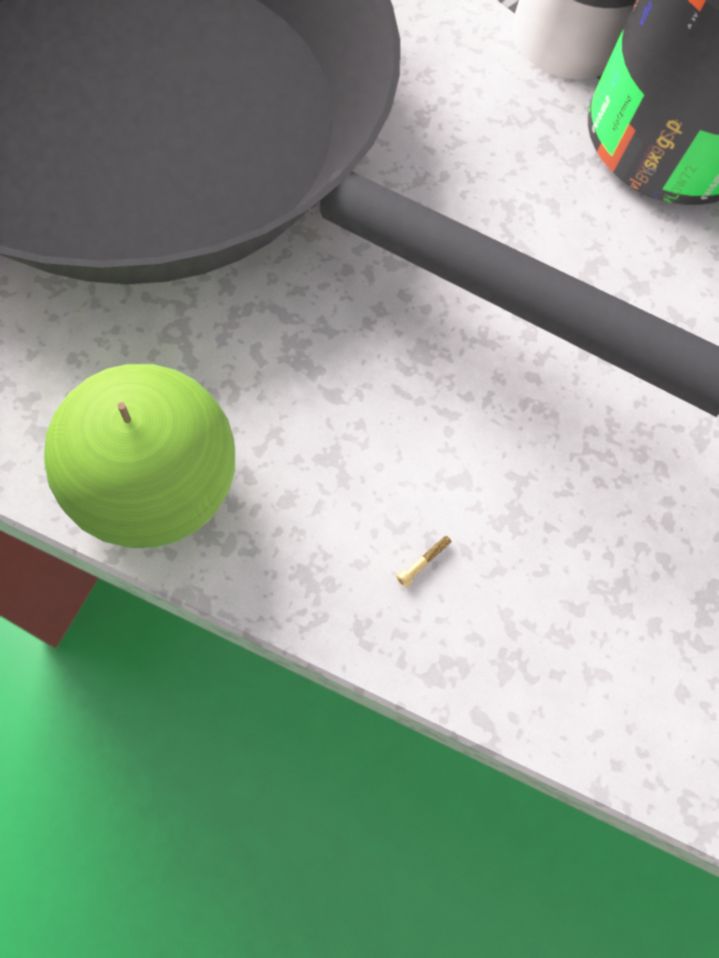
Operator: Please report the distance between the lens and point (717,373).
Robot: 262 millimetres
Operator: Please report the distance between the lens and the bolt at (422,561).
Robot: 301 millimetres
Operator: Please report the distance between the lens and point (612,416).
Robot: 337 millimetres
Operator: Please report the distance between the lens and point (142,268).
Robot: 300 millimetres
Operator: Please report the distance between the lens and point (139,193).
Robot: 352 millimetres
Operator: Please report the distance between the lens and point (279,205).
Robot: 356 millimetres
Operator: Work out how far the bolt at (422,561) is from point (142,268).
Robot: 154 millimetres
